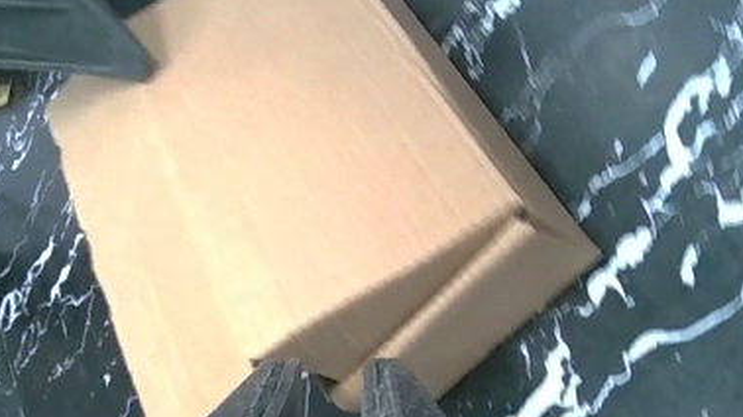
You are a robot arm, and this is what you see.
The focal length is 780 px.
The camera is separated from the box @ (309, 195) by 24.6cm.
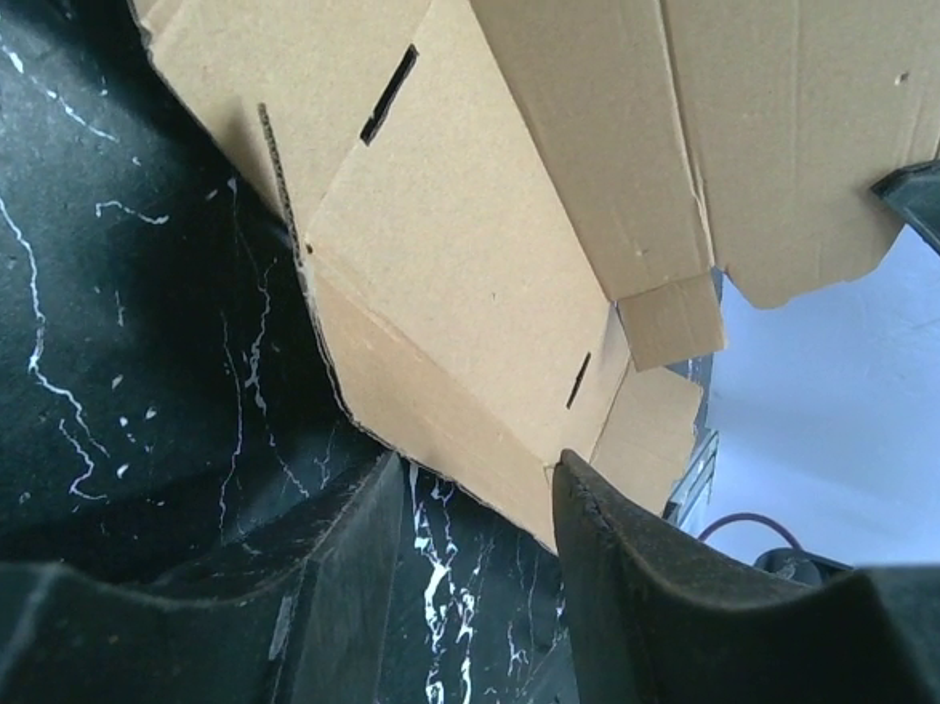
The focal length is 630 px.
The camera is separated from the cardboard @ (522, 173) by 22.0cm.
